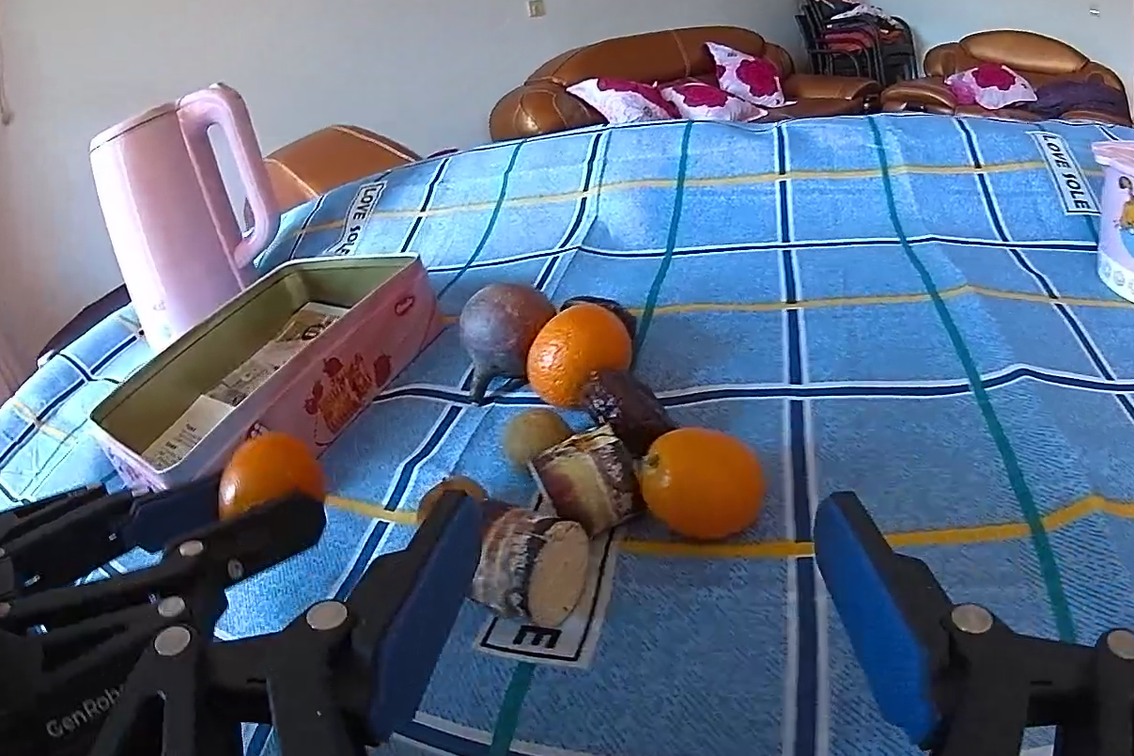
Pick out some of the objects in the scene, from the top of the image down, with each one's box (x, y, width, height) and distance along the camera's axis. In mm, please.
brown leather sofa: [489, 26, 390, 114]; 2325 mm
brown leather sofa: [880, 30, 247, 92]; 2532 mm
pink floral pillow: [707, 42, 79, 66]; 2819 mm
pink floral pillow: [945, 64, 92, 46]; 2538 mm
pink floral pillow: [568, 78, 112, 47]; 2244 mm
pink floral pillow: [660, 79, 106, 43]; 2458 mm
purple round vegetable: [458, 283, 97, 119]; 249 mm
sugarcane piece: [583, 370, 92, 89]; 203 mm
small brown round fruit: [502, 408, 72, 59]; 206 mm
sugarcane piece: [530, 426, 111, 111]; 173 mm
sugarcane piece: [470, 508, 119, 120]; 142 mm

